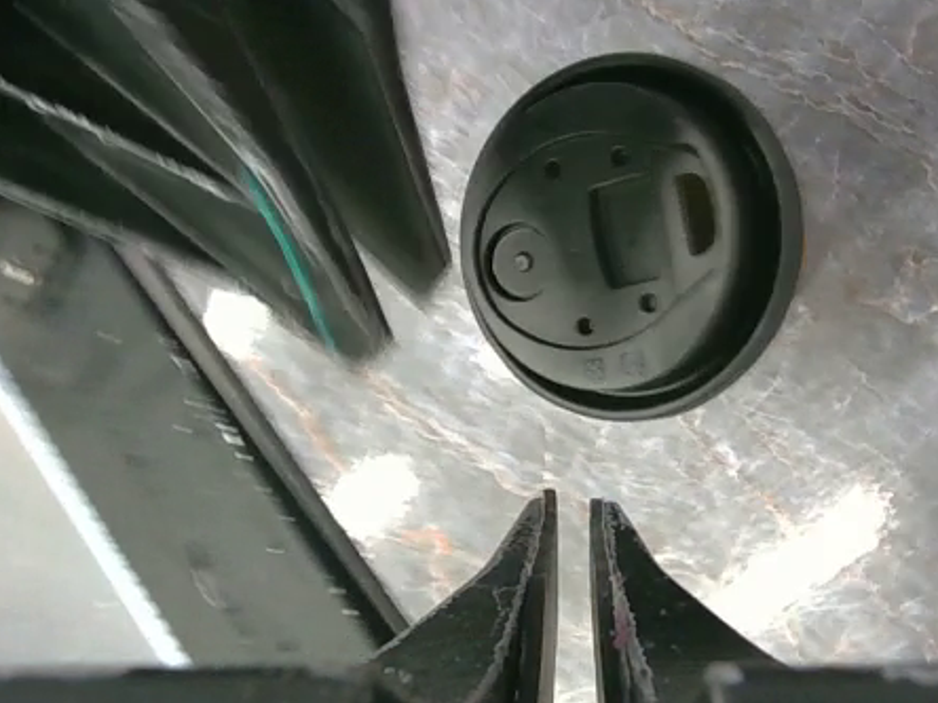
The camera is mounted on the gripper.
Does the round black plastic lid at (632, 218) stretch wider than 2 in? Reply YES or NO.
YES
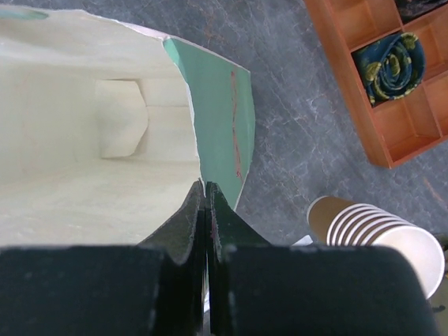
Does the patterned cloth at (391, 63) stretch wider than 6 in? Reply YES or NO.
NO
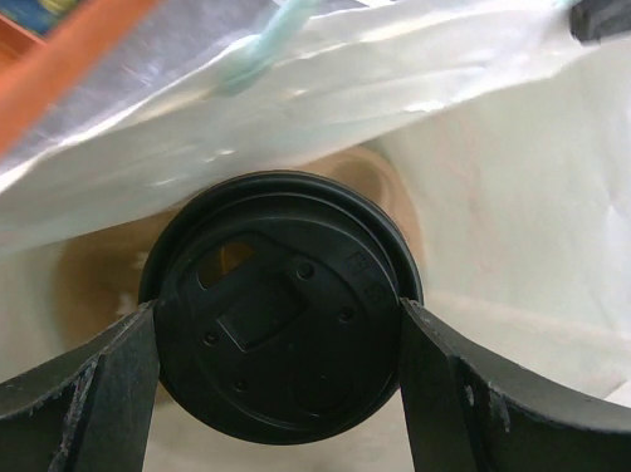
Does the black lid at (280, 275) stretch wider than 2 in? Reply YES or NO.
YES
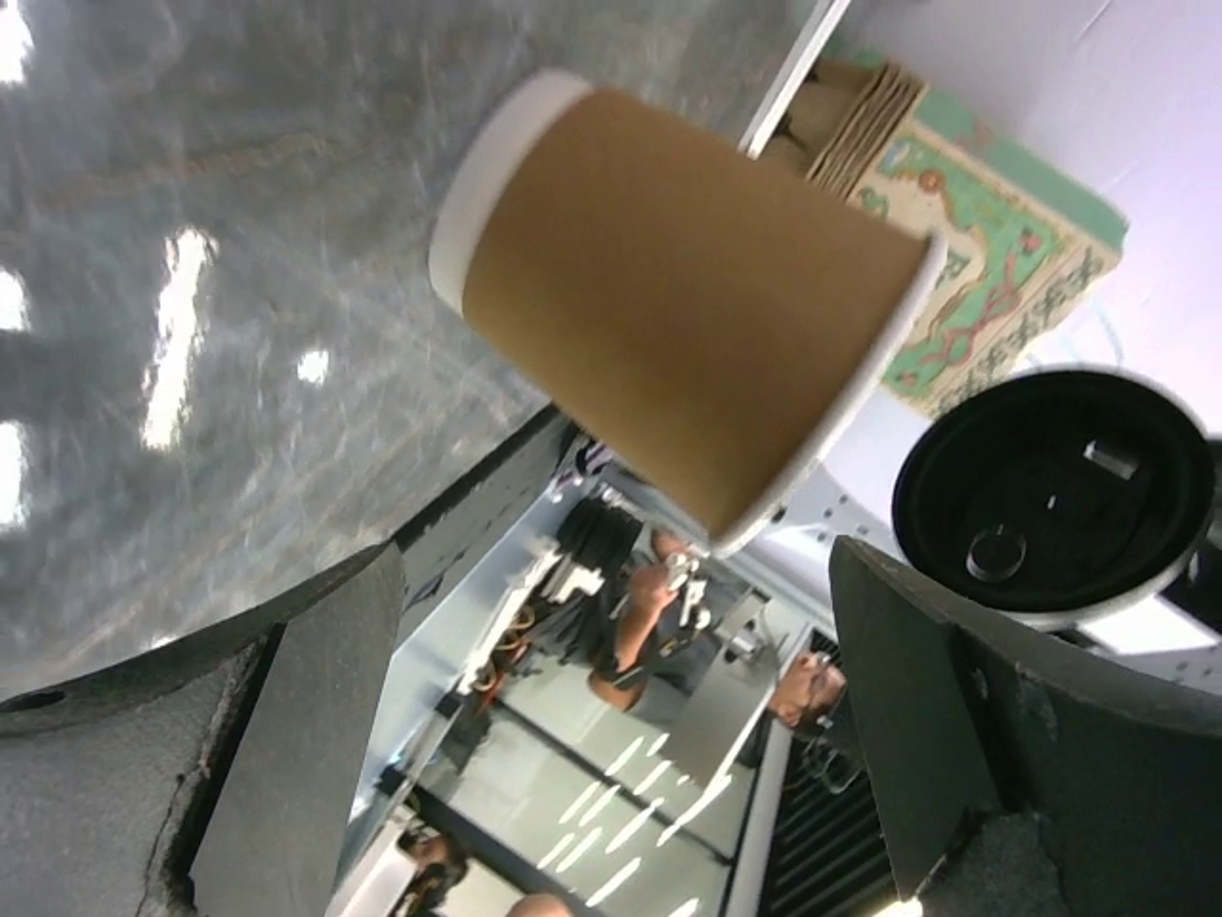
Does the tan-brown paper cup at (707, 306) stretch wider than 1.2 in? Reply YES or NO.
YES
